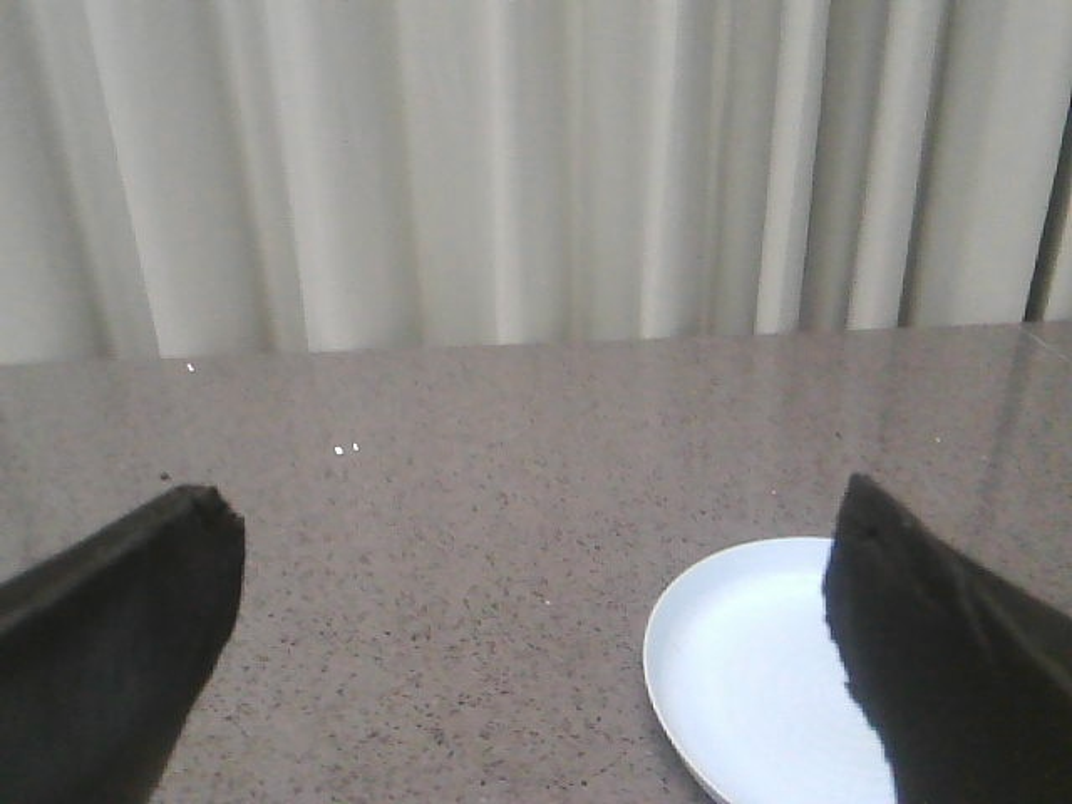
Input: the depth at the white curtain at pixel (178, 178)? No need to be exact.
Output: About 0.69 metres
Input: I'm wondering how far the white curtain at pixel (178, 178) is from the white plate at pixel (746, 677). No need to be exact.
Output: About 0.58 metres
